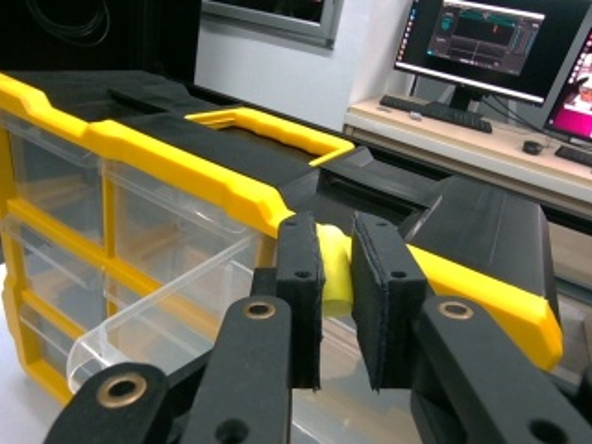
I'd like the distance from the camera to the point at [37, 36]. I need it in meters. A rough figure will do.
1.20 m
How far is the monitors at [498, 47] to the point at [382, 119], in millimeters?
536 mm
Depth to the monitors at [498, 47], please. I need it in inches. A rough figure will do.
58 in
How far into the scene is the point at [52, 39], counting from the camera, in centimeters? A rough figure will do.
125 cm
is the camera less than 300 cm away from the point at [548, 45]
yes
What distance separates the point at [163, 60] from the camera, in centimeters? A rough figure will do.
144 cm
